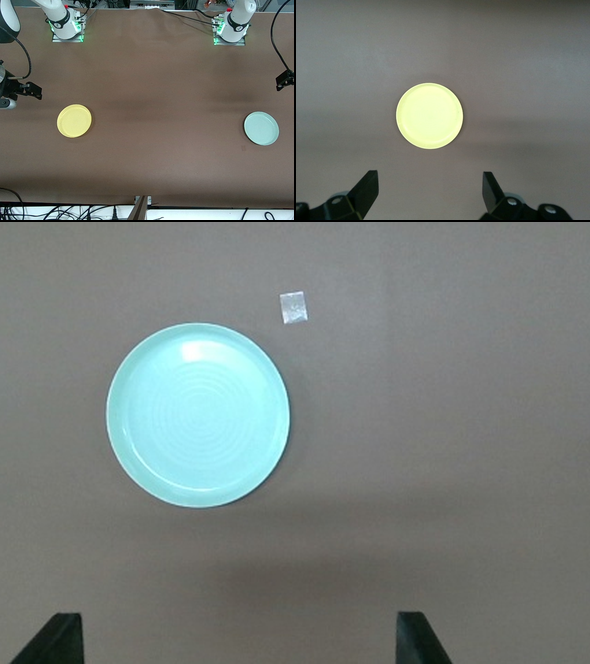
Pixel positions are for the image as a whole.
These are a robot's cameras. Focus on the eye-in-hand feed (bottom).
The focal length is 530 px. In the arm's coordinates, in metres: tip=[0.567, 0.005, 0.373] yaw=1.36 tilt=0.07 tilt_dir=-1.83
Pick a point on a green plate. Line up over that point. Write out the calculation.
Green plate: at (198, 415)
Going straight down, the gripper lands at: (290, 452)
Error right in the image ~ -0.094 m
Error up in the image ~ 0.039 m
Image right, in the arm's axes = (cos(yaw), sin(yaw)) = (cos(1.36), sin(1.36)) = (0.209, 0.978)
Image up, in the arm's axes = (-sin(yaw), cos(yaw)) = (-0.978, 0.209)
Move = error right * image right + error up * image up = -0.094 * (0.209, 0.978) + 0.039 * (-0.978, 0.209) = (-0.058, -0.084) m
Target = tip + move = (0.567, 0.005) + (-0.058, -0.084) = (0.509, -0.079) m
Length of the move = sqrt((-0.058)**2 + (-0.084)**2) = 0.102 m
Lined up before moving (within 0.02 m)? 0.102 >= 0.02, so no
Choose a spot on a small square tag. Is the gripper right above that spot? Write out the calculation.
Small square tag: at (295, 306)
Going straight down, the gripper lands at: (290, 452)
Error right in the image ~ 0.006 m
Error up in the image ~ 0.148 m
Image right, in the arm's axes = (cos(yaw), sin(yaw)) = (cos(1.36), sin(1.36)) = (0.209, 0.978)
Image up, in the arm's axes = (-sin(yaw), cos(yaw)) = (-0.978, 0.209)
Move = error right * image right + error up * image up = 0.006 * (0.209, 0.978) + 0.148 * (-0.978, 0.209) = (-0.143, 0.037) m
Target = tip + move = (0.567, 0.005) + (-0.143, 0.037) = (0.424, 0.042) m
Length of the move = sqrt((-0.143)**2 + 0.037**2) = 0.148 m
Lined up (within 0.02 m)? 0.148 >= 0.02, so no
